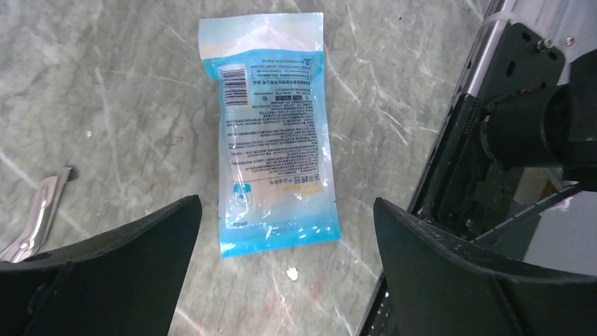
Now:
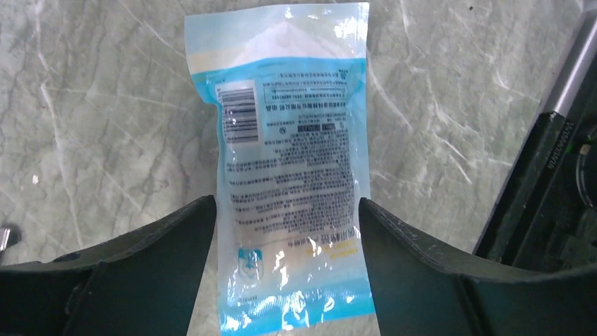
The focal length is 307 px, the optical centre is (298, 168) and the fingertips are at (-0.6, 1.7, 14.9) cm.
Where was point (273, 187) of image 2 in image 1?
[258, 138]
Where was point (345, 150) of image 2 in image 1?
[310, 115]
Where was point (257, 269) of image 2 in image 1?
[247, 199]
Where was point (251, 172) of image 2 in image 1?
[243, 127]
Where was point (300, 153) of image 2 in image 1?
[277, 116]
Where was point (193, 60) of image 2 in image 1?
[203, 49]
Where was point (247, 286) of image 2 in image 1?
[240, 214]
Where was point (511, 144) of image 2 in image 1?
[436, 116]
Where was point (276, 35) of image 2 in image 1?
[260, 34]
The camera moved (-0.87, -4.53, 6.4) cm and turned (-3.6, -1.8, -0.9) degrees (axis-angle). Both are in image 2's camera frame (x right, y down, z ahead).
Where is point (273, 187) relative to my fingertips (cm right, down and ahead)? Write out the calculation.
In image 1: (258, 138)
Lens distortion: small
Without the rotation = (258, 138) rotated by (3.6, 1.8, 0.9) degrees = (268, 118)
Shift in y = 118 - 187 = -69 px
Pixels from centre = 118 - 168 = -50 px
Depth = (focal length · move down - pixels from centre · move ahead) / shift = (307 · (-4.53) - (-50) · 6.4) / (-69) = (-1390.71 - (-320)) / (-69) = -1070.71 / (-69) = 15.5 cm
Right of the camera = (x - centre x) · depth / focal length = (273 - 298) · 15.5 / 307 = -1.3 cm
Down from the camera = (y - centre y) · depth / focal length = (187 - 168) · 15.5 / 307 = 1.0 cm
From the fingertips = (right, down, depth) - fingertips = (-1.3, 1.0, 15.5) - (-0.6, 1.7, 14.9) = (-0.7, -0.7, 0.6) cm
Between the fingers? maybe
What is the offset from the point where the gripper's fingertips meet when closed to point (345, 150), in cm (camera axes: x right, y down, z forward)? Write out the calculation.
In image 1: (310, 115)
Lens distortion: small
Without the rotation = (310, 115) rotated by (3.6, 1.8, 0.9) degrees = (321, 95)
Shift in y = 95 - 150 = -55 px
Pixels from centre = 95 - 168 = -73 px
Depth = (focal length · move down - pixels from centre · move ahead) / shift = (307 · (-4.53) - (-73) · 6.4) / (-55) = (-1390.71 - (-467.2)) / (-55) = -923.51 / (-55) = 16.8 cm
Right of the camera = (x - centre x) · depth / focal length = (345 - 298) · 16.8 / 307 = 2.6 cm
Down from the camera = (y - centre y) · depth / focal length = (150 - 168) · 16.8 / 307 = -1.0 cm
From the fingertips = (right, down, depth) - fingertips = (2.6, -1.0, 16.8) - (-0.6, 1.7, 14.9) = (3.2, -2.7, 1.9) cm
Between the fingers? no
